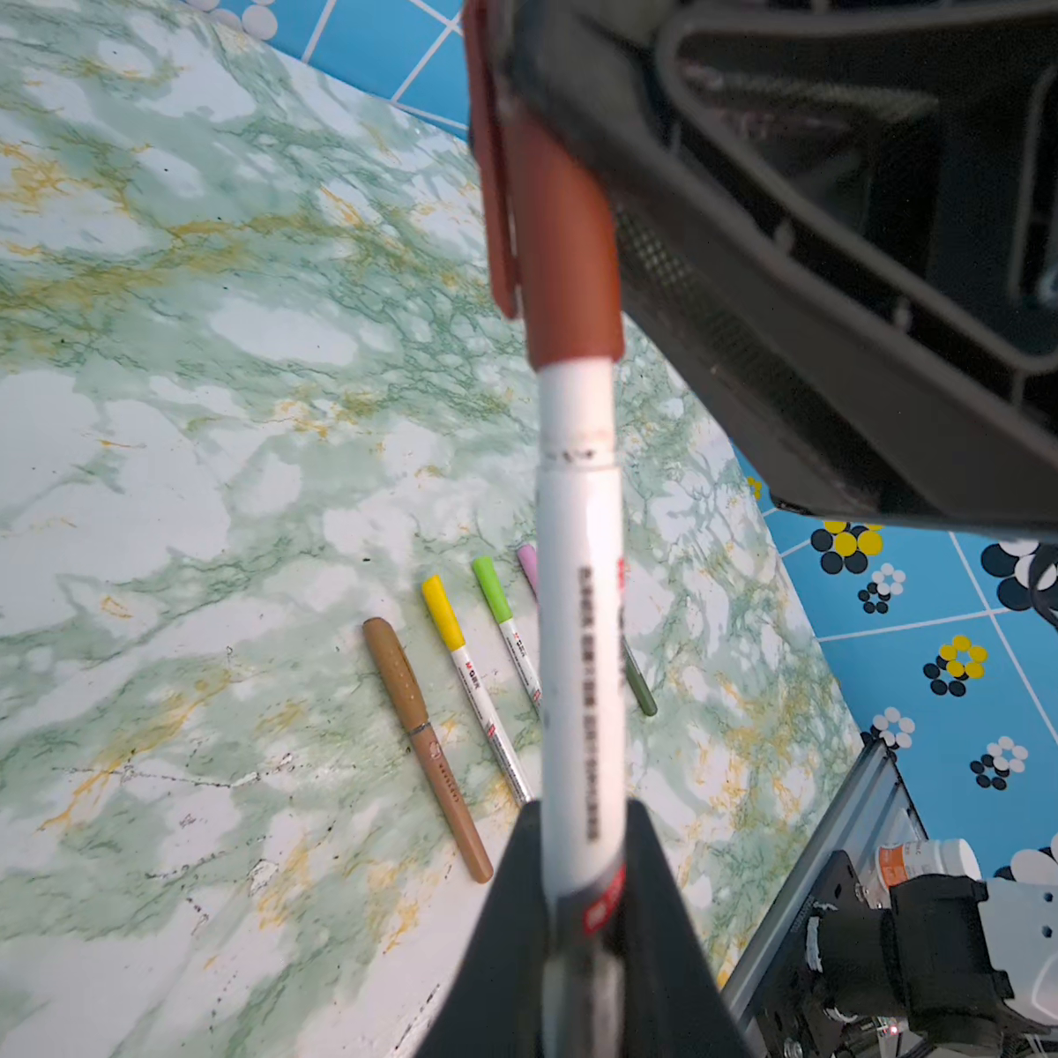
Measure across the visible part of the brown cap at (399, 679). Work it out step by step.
Physical size ≈ 5.8 cm
Endpoints: (373, 618), (419, 726)
Size in the image = √((419 - 373)² + (726 - 618)²) = 117 px
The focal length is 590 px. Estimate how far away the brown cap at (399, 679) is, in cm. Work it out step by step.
Depth = focal length · physical size / size in the image = 590 · 5.8 / 117 = 29.2 cm
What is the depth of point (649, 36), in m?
0.059
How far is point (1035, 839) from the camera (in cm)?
64.4
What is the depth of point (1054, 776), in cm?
63.2
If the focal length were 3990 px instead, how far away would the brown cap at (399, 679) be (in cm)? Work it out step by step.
Depth = focal length · physical size / size in the image = 3990 · 5.8 / 117 = 197.8 cm
